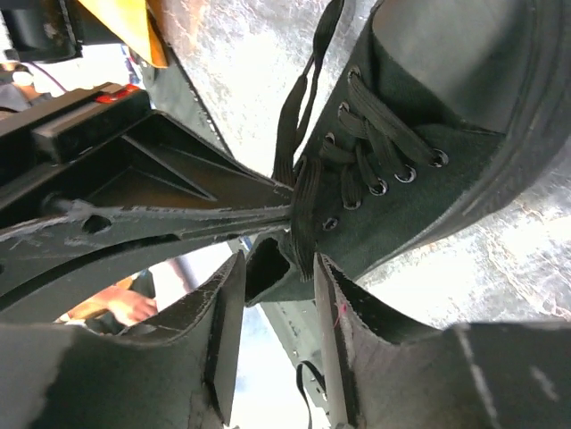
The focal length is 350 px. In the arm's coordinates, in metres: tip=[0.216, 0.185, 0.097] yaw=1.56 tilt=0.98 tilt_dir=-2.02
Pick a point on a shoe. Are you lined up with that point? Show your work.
Shoe: at (442, 121)
Spot straight below the gripper: (315, 247)
Offset right in the picture ≈ 0.034 m
Offset up in the picture ≈ 0.060 m
Picture right, in the arm's axes = (cos(yaw), sin(yaw)) = (cos(1.56), sin(1.56)) = (0.011, 1.000)
Picture up, in the arm's axes = (-sin(yaw), cos(yaw)) = (-1.000, 0.011)
Move = offset right * picture right + offset up * picture up = 0.034 * (0.011, 1.000) + 0.060 * (-1.000, 0.011) = (-0.060, 0.035) m
Goal = tip + move = (0.216, 0.185) + (-0.060, 0.035) = (0.156, 0.220) m
Length of the move = sqrt((-0.060)^2 + 0.035^2) = 0.069 m
Lined up (within 0.02 m)? 0.069 >= 0.02, so no
